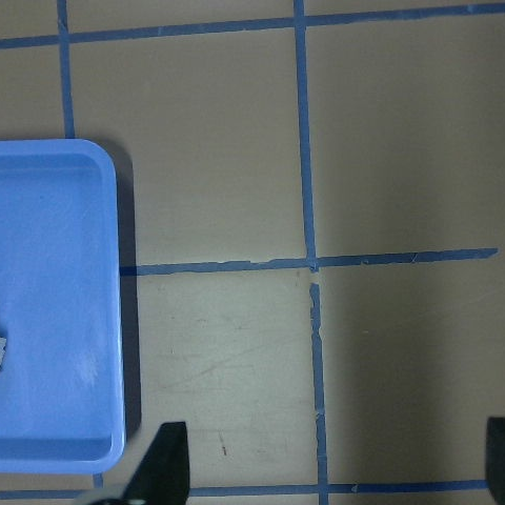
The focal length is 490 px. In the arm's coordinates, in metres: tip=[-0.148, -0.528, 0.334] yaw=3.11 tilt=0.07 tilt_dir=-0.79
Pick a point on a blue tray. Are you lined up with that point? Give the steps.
Blue tray: pixel (41, 258)
Going straight down, the gripper lands at: (323, 290)
Offset right in the picture ≈ -0.292 m
Offset up in the picture ≈ 0.036 m
Picture right, in the arm's axes = (cos(yaw), sin(yaw)) = (cos(3.11), sin(3.11)) = (-1.000, 0.032)
Picture up, in the arm's axes = (-sin(yaw), cos(yaw)) = (-0.032, -1.000)
Move = offset right · picture right + offset up · picture up = -0.292 · (-1.000, 0.032) + 0.036 · (-0.032, -1.000) = (0.291, -0.045) m
Goal = tip + move = (-0.148, -0.528) + (0.291, -0.045) = (0.143, -0.573) m
Distance to move = √(0.291² + (-0.045)²) = 0.294 m
Lined up (within 0.02 m)? 0.294 ≥ 0.02, so no
